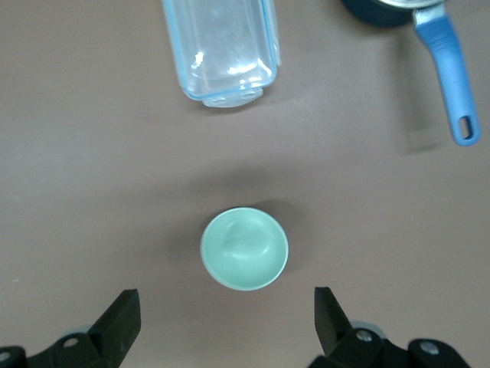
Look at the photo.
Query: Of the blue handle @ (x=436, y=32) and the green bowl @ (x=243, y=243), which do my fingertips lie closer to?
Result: Go with the green bowl.
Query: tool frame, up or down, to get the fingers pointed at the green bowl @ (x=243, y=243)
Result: Go down.
